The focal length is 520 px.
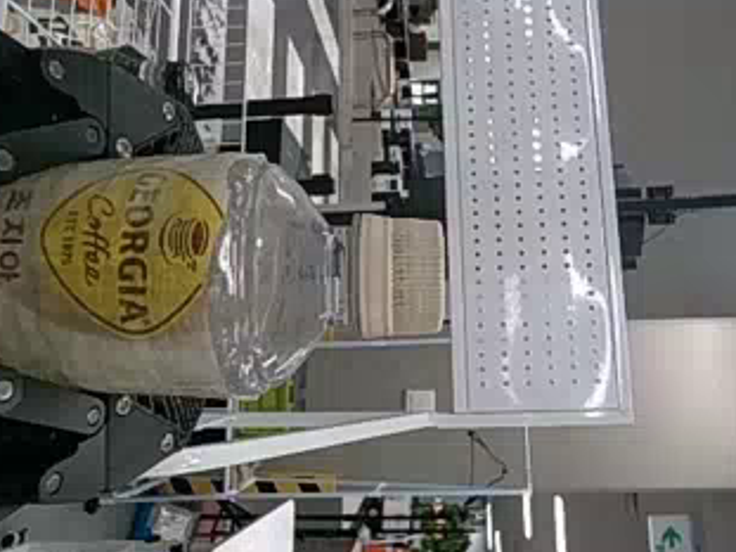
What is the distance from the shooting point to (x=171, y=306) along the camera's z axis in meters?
0.097

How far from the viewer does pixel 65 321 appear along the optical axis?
10.2cm

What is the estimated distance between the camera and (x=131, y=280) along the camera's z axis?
9.9 centimetres

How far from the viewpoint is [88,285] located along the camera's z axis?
100mm

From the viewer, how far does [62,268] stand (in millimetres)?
100

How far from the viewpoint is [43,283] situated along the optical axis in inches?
4.00
